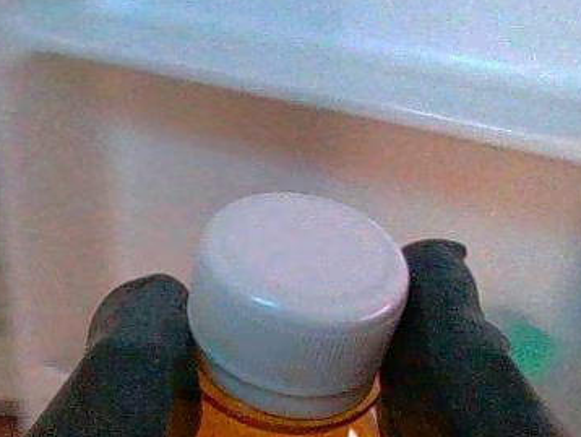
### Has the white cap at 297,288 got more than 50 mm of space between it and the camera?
yep

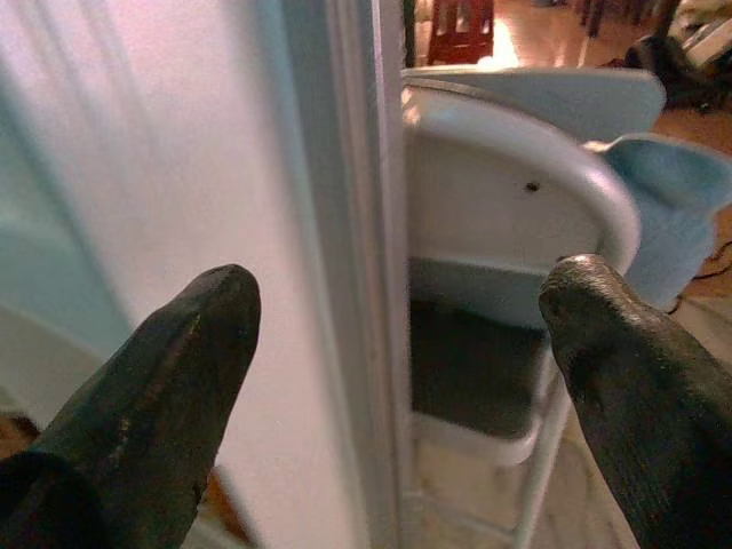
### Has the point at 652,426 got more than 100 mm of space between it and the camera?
nope

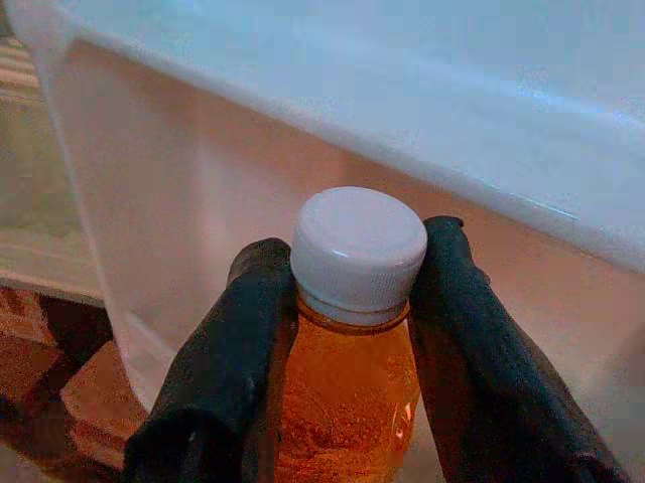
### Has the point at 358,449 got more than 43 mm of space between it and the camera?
yep

